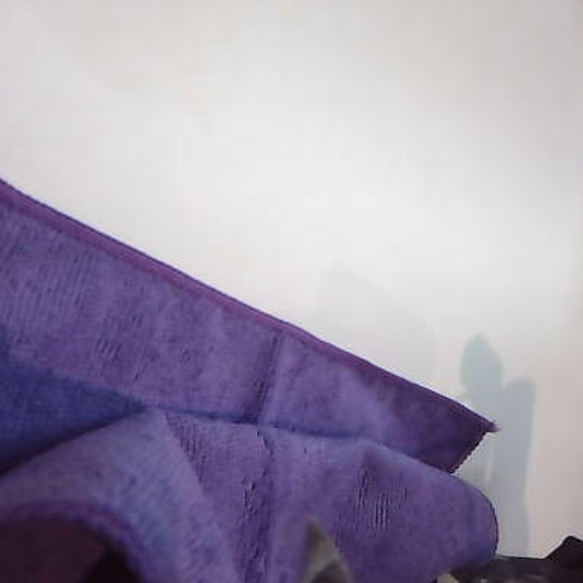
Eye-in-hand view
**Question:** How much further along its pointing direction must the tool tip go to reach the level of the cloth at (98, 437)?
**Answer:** 2.3 inches.

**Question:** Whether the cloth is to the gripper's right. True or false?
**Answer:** False.

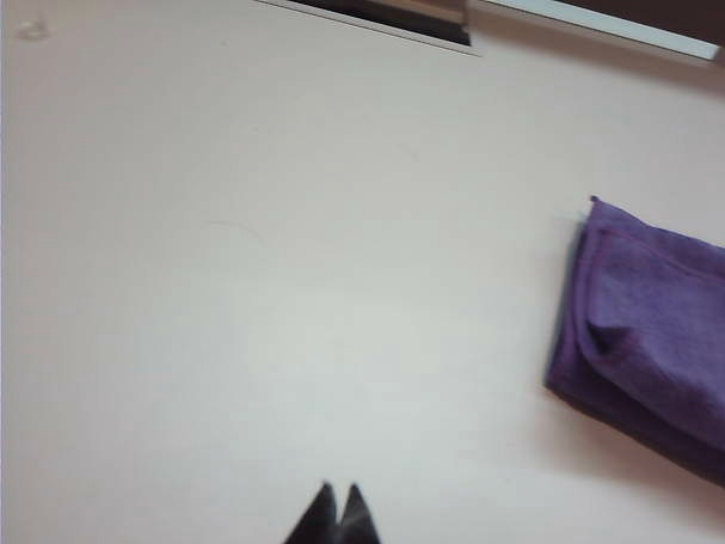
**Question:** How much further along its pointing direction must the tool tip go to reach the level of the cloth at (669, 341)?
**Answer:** 6.3 inches.

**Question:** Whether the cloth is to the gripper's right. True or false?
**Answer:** True.

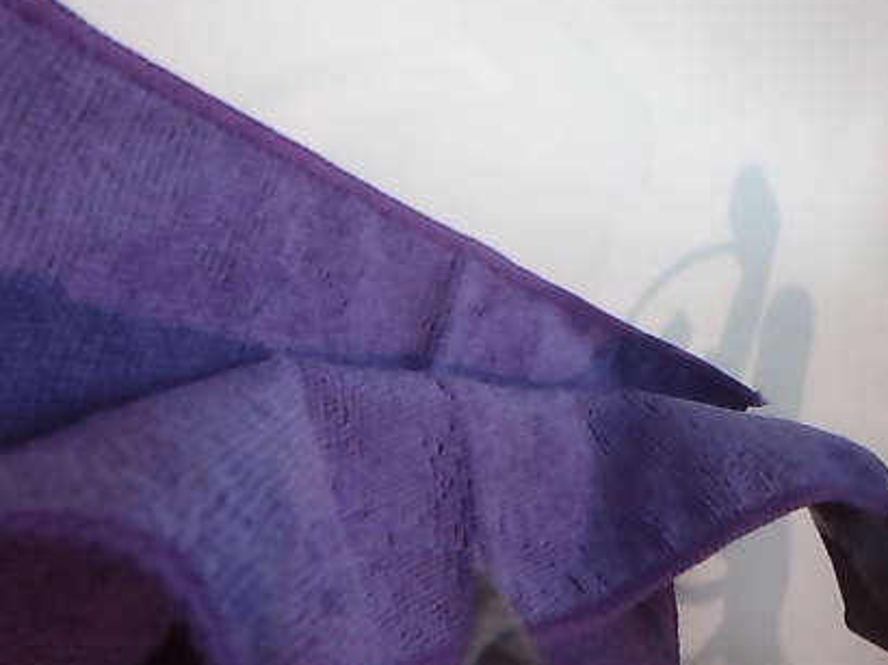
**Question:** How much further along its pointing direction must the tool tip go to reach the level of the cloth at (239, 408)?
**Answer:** 2.5 inches.

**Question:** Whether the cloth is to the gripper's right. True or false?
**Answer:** False.

